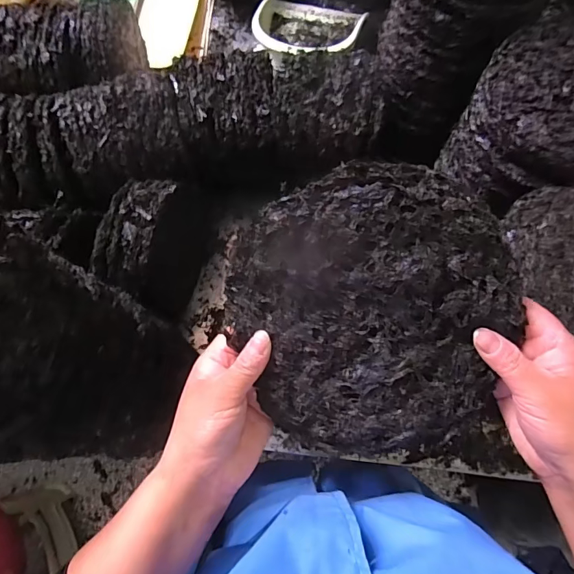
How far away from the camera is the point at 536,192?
1.440 ft

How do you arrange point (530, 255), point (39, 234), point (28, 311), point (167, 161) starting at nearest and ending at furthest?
point (28, 311) → point (530, 255) → point (39, 234) → point (167, 161)

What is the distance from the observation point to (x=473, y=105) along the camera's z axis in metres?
0.507

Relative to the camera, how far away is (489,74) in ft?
1.579

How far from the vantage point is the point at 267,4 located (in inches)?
34.64

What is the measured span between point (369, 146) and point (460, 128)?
134 mm

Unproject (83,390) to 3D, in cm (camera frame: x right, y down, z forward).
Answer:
(-19.1, 9.8, 39.1)

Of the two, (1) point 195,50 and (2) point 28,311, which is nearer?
(2) point 28,311

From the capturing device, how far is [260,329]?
0.952 feet

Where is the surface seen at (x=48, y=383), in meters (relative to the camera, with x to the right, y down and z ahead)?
(-0.196, 0.079, 0.343)

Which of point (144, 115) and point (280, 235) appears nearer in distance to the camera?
point (280, 235)

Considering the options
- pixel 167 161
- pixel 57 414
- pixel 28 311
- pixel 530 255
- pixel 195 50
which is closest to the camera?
pixel 28 311

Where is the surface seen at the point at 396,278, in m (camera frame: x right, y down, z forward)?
(0.070, -0.005, 0.263)

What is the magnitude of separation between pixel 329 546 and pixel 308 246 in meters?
0.184

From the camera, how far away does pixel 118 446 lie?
0.493 metres

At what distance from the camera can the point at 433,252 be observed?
0.263 m

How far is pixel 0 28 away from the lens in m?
0.689

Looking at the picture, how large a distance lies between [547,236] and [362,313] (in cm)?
28.2

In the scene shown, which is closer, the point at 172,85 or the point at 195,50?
the point at 172,85

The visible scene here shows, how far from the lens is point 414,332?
27.5cm

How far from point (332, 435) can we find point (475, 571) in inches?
4.52

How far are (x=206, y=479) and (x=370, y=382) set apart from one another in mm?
126

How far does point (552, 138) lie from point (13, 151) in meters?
0.714
